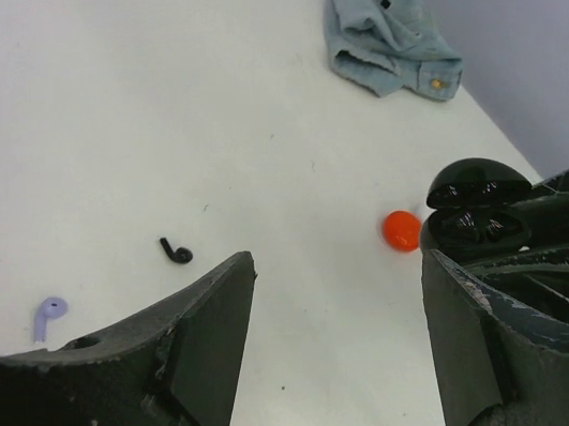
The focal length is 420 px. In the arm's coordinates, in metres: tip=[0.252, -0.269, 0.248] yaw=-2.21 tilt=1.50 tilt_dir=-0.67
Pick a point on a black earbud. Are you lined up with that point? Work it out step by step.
Black earbud: at (176, 252)
Spot straight below the gripper: (221, 390)
Gap right in the picture ~ -0.058 m
Gap up in the picture ~ 0.106 m
Picture right, in the arm's axes = (cos(yaw), sin(yaw)) = (cos(-2.21), sin(-2.21)) = (-0.597, -0.803)
Picture up, in the arm's axes = (-sin(yaw), cos(yaw)) = (0.803, -0.597)
Move = gap right * picture right + gap up * picture up = -0.058 * (-0.597, -0.803) + 0.106 * (0.803, -0.597) = (0.120, -0.017) m
Goal = tip + move = (0.252, -0.269) + (0.120, -0.017) = (0.372, -0.286) m
Distance to move = sqrt(0.120**2 + (-0.017)**2) = 0.121 m
Lined up (within 0.02 m)? 0.121 >= 0.02, so no
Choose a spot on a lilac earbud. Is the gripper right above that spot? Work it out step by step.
Lilac earbud: at (47, 316)
Spot straight below the gripper: (221, 390)
Gap right in the picture ~ -0.132 m
Gap up in the picture ~ 0.037 m
Picture right, in the arm's axes = (cos(yaw), sin(yaw)) = (cos(-2.21), sin(-2.21)) = (-0.597, -0.803)
Picture up, in the arm's axes = (-sin(yaw), cos(yaw)) = (0.803, -0.597)
Move = gap right * picture right + gap up * picture up = -0.132 * (-0.597, -0.803) + 0.037 * (0.803, -0.597) = (0.109, 0.084) m
Goal = tip + move = (0.252, -0.269) + (0.109, 0.084) = (0.361, -0.185) m
Distance to move = sqrt(0.109**2 + 0.084**2) = 0.138 m
Lined up (within 0.02 m)? 0.138 >= 0.02, so no
